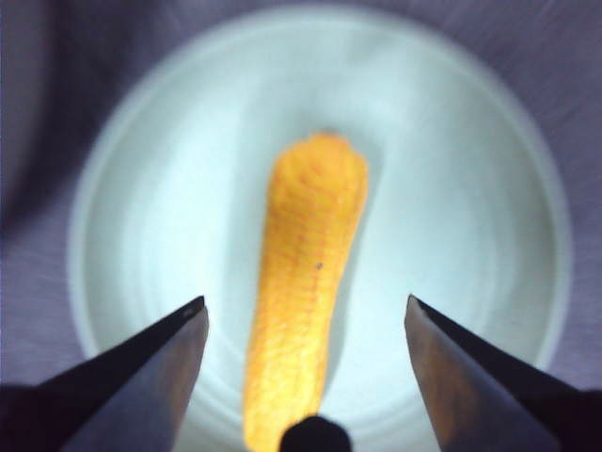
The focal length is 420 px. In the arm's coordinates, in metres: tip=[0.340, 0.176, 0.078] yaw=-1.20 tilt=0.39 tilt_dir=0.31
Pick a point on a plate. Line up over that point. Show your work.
Plate: at (465, 225)
Where the gripper would land: (306, 295)
Error right in the picture: about 0.073 m
Error up in the picture: about 0.027 m
Picture right, in the arm's axes = (cos(yaw), sin(yaw)) = (cos(-1.20), sin(-1.20)) = (0.362, -0.932)
Picture up, in the arm's axes = (-sin(yaw), cos(yaw)) = (0.932, 0.362)
Move = error right * picture right + error up * picture up = 0.073 * (0.362, -0.932) + 0.027 * (0.932, 0.362) = (0.052, -0.058) m
New position = tip + move = (0.340, 0.176) + (0.052, -0.058) = (0.392, 0.118) m
Length of the move = sqrt(0.052^2 + (-0.058)^2) = 0.078 m
Lined up already (within 0.02 m)? 0.078 >= 0.02, so no
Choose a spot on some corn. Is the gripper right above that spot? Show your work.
Corn: at (318, 184)
Where the gripper would land: (306, 295)
Error right in the picture: about 0.004 m
Error up in the picture: about 0.040 m
Picture right, in the arm's axes = (cos(yaw), sin(yaw)) = (cos(-1.20), sin(-1.20)) = (0.362, -0.932)
Picture up, in the arm's axes = (-sin(yaw), cos(yaw)) = (0.932, 0.362)
Move = error right * picture right + error up * picture up = 0.004 * (0.362, -0.932) + 0.040 * (0.932, 0.362) = (0.039, 0.011) m
New position = tip + move = (0.340, 0.176) + (0.039, 0.011) = (0.379, 0.187) m
Length of the move = sqrt(0.039^2 + 0.011^2) = 0.041 m
Lined up (within 0.02 m)? 0.041 >= 0.02, so no
